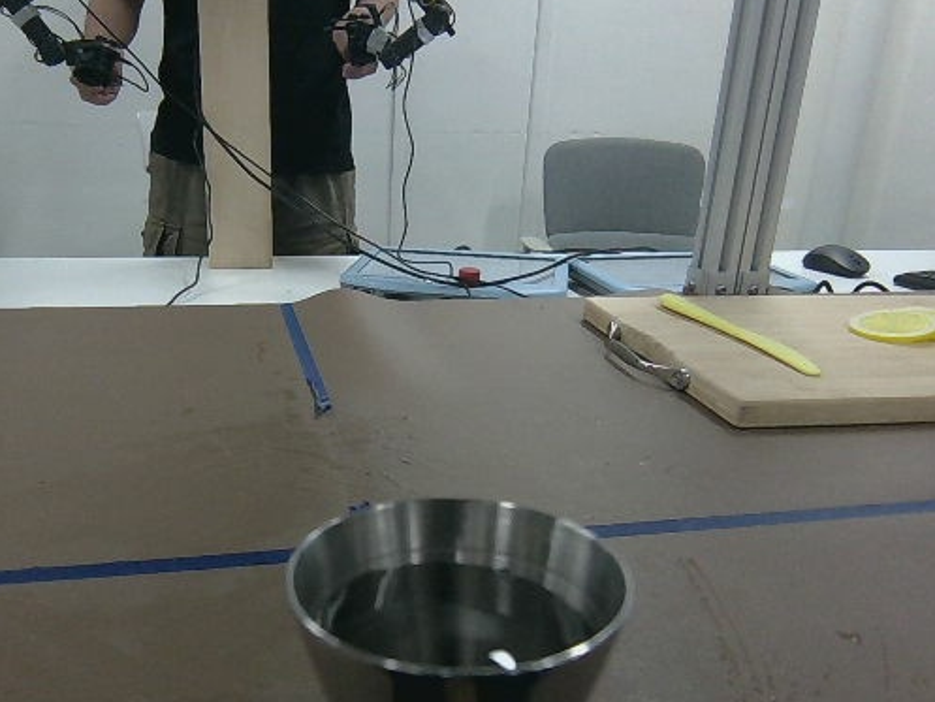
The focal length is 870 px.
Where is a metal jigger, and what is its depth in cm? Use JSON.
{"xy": [461, 622], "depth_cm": 19.2}
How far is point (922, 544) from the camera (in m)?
0.383
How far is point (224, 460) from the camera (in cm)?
44.0
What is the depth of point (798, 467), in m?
0.455
